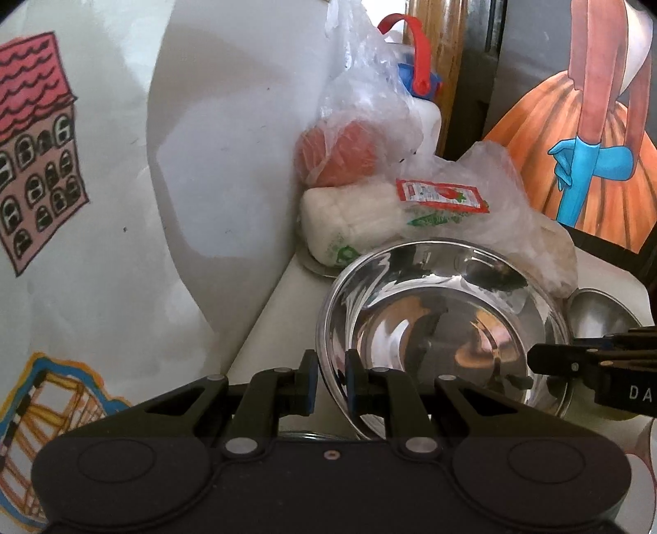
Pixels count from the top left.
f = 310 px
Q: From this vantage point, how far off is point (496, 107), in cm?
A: ~48.1 cm
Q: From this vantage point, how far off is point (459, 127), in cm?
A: ~53.8 cm
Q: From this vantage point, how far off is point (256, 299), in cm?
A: ~23.3 cm
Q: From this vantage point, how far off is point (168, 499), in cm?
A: ~3.9 cm
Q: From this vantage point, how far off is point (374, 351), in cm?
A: ~18.1 cm
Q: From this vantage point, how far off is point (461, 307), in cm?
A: ~19.9 cm
